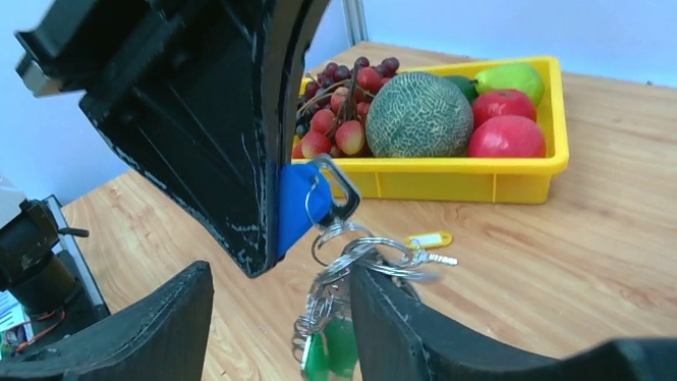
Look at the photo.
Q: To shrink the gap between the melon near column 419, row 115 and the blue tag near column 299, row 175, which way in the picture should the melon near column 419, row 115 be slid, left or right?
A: Left.
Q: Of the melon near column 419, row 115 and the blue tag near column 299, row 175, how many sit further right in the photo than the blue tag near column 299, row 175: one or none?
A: One.
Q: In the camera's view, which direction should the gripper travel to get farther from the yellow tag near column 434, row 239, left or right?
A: Left.
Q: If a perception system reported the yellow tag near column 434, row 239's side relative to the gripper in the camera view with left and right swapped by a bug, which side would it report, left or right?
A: Left.
